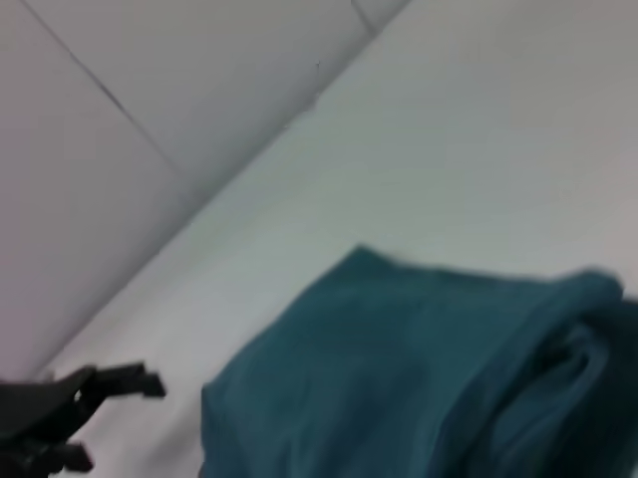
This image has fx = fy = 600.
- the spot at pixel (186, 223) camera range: 92.7 centimetres
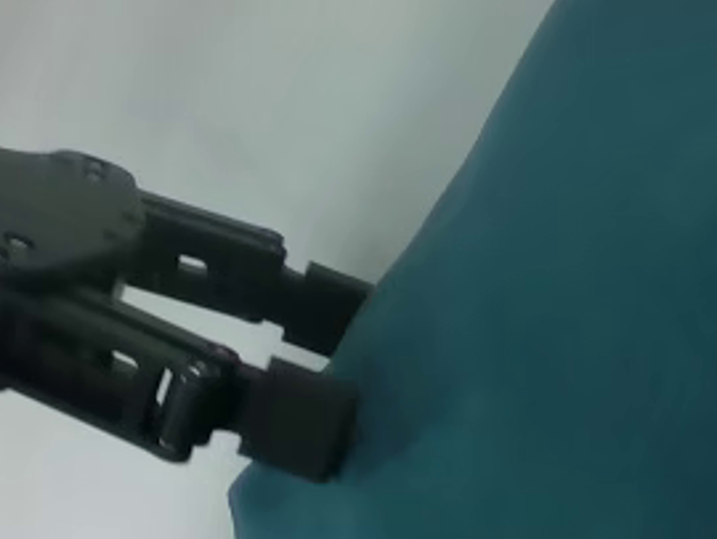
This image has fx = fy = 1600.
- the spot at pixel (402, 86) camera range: 41.1 centimetres
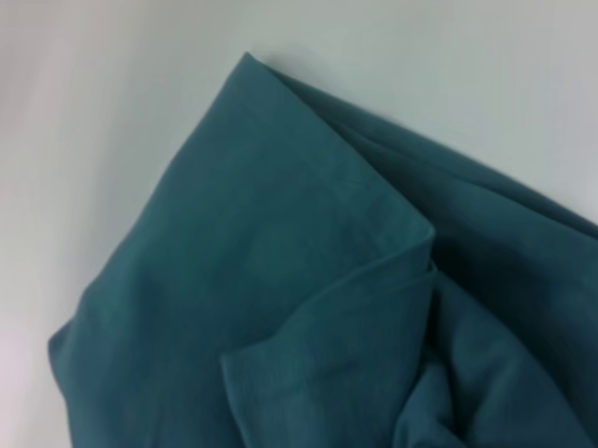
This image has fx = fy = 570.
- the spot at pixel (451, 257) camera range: 22.4 centimetres
